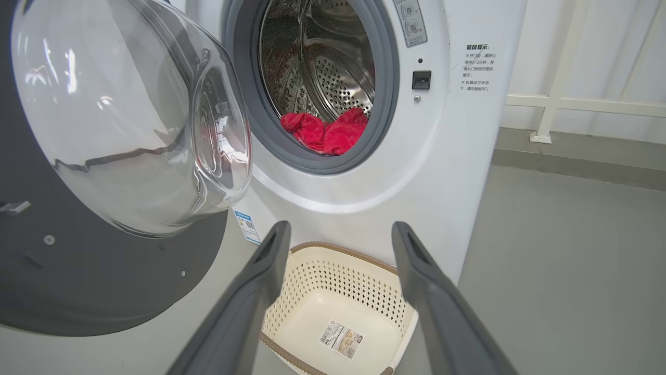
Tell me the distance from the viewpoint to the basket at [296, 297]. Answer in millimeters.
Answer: 570
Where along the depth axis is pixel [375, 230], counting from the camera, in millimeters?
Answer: 468
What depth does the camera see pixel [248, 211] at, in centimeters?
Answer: 66.5
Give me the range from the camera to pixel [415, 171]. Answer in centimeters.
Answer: 36.4
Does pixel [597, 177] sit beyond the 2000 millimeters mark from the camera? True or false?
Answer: false
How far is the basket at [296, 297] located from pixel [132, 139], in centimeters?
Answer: 47.0
